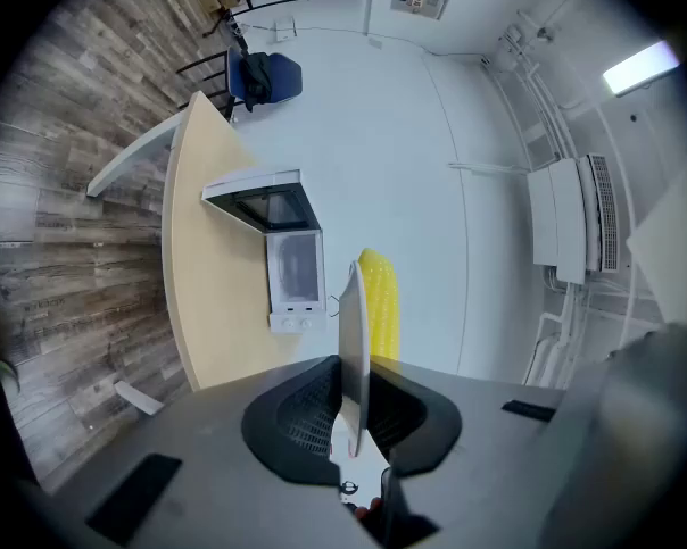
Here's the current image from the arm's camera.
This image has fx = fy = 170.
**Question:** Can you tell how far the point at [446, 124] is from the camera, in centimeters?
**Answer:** Approximately 105.8 centimeters

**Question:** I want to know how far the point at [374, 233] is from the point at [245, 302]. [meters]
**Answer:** Approximately 0.930 meters

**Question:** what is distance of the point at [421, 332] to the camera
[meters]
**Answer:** Approximately 1.255 meters

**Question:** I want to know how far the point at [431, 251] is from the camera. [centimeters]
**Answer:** Approximately 118.3 centimeters

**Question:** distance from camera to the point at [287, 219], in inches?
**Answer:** Approximately 19.9 inches

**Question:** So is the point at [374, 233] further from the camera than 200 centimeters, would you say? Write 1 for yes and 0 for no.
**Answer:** 0

